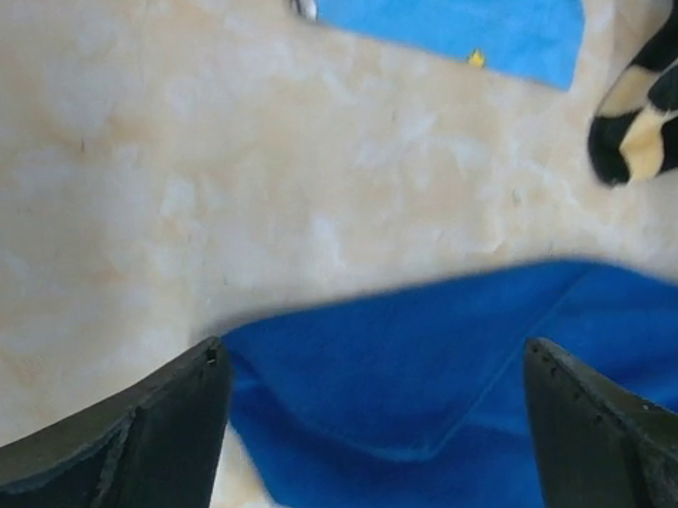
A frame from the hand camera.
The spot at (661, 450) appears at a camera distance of 79 millimeters.
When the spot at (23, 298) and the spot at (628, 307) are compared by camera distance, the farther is the spot at (628, 307).
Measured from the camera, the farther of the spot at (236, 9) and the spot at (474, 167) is the spot at (474, 167).
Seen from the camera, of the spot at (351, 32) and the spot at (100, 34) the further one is the spot at (351, 32).
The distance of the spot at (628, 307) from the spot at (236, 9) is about 262 millimeters.
